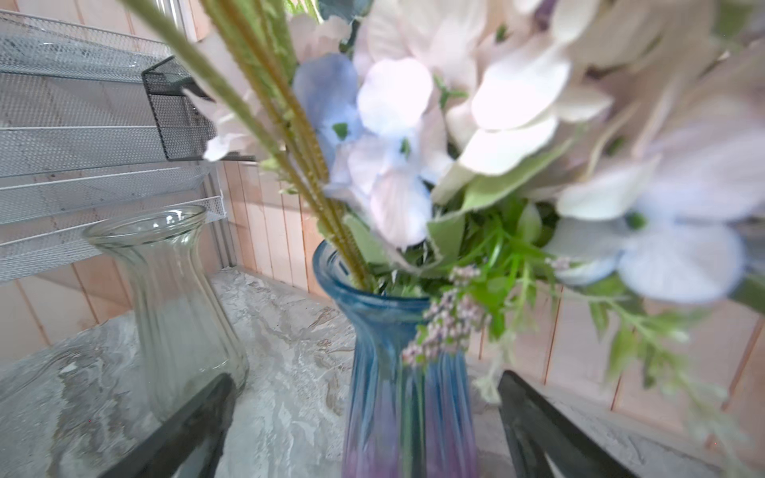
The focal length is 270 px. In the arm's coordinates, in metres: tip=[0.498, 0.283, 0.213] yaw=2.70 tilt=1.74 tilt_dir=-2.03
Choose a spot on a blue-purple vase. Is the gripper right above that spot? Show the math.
Blue-purple vase: at (397, 373)
Going straight down, the gripper lands at: (382, 390)
Error right in the image ~ 0.009 m
Error up in the image ~ 0.031 m
Image right, in the arm's axes = (cos(yaw), sin(yaw)) = (cos(2.70), sin(2.70)) = (-0.904, 0.427)
Image up, in the arm's axes = (-sin(yaw), cos(yaw)) = (-0.427, -0.904)
Move = error right * image right + error up * image up = 0.009 * (-0.904, 0.427) + 0.031 * (-0.427, -0.904) = (-0.021, -0.024) m
New position = tip + move = (0.498, 0.283) + (-0.021, -0.024) = (0.477, 0.259) m
Distance to move = sqrt((-0.021)**2 + (-0.024)**2) = 0.032 m
Lined up (within 0.02 m)? 0.032 >= 0.02, so no
